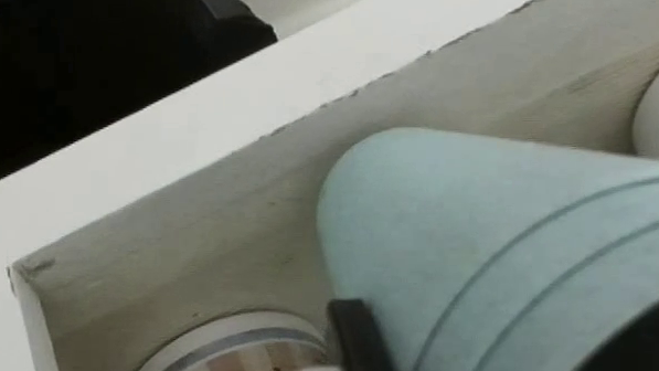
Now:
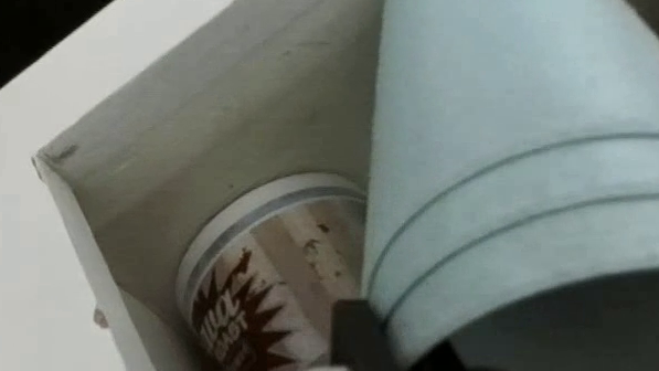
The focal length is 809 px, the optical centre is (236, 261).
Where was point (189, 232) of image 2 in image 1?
[146, 351]
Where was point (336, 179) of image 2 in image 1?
[297, 321]
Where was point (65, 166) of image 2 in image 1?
[38, 278]
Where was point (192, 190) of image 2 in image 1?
[158, 313]
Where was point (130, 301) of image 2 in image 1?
out of view
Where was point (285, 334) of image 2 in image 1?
out of view
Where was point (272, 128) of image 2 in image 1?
[245, 267]
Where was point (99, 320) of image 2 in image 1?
out of view
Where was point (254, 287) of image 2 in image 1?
out of view
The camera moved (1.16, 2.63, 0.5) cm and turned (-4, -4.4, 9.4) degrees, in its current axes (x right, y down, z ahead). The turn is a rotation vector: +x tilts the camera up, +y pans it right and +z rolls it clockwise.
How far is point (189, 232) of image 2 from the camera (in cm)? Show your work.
Match in image 1: (146, 351)
Lens distortion: small
Without the rotation = (146, 351) rotated by (4, 4.4, -9.4) degrees = (220, 302)
Disparity in y = 302 - 232 = 70 px
Pixels from centre = 302 - 261 = 41 px
Depth = (focal length · move down - pixels from centre · move ahead) / disparity = (809 · 2.63 - 41 · 0.5) / 70 = (2127.67 - 20.5) / 70 = 2107.17 / 70 = 30.1 cm
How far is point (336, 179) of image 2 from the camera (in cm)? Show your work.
Match in image 1: (297, 321)
Lens distortion: small
Without the rotation = (297, 321) rotated by (4, 4.4, -9.4) degrees = (364, 249)
Disparity in y = 249 - 179 = 70 px
Pixels from centre = 249 - 261 = -12 px
Depth = (focal length · move down - pixels from centre · move ahead) / disparity = (809 · 2.63 - (-12) · 0.5) / 70 = (2127.67 - (-6)) / 70 = 2133.67 / 70 = 30.5 cm
